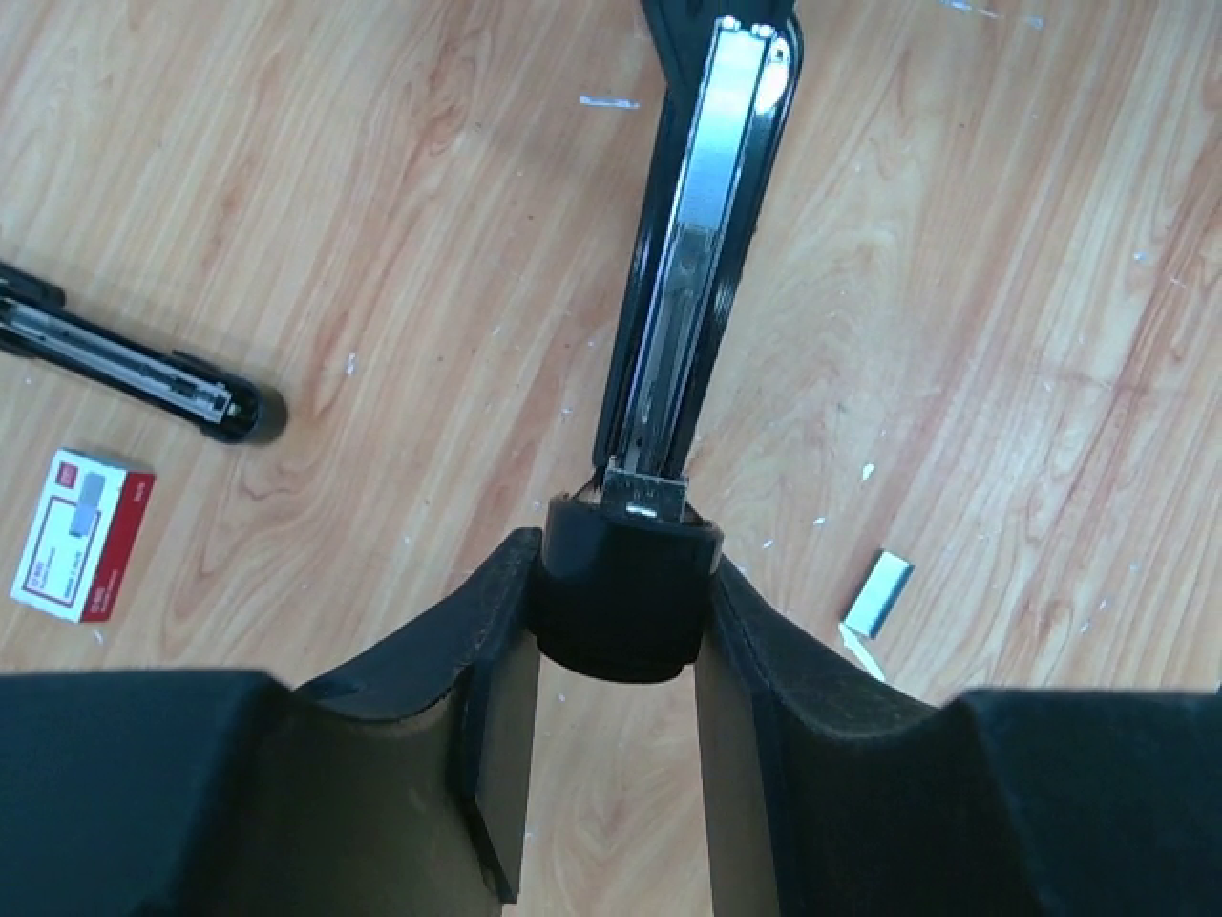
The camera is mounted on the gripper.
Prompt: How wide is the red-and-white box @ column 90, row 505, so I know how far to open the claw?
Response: 0.042 m

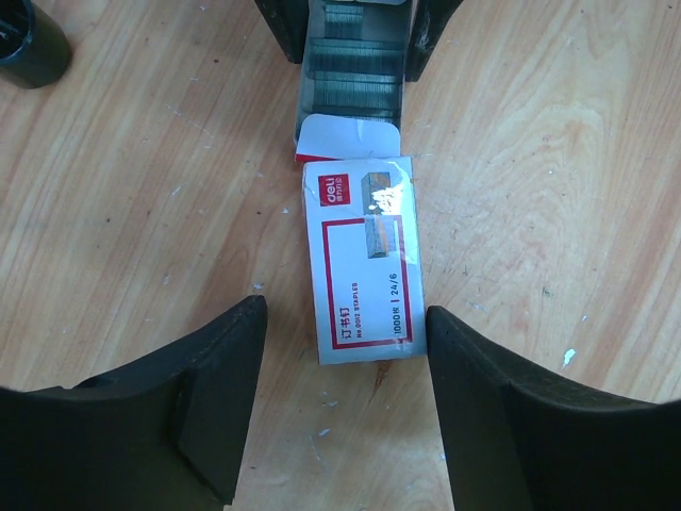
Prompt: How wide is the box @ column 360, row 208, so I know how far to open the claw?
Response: 0.036 m

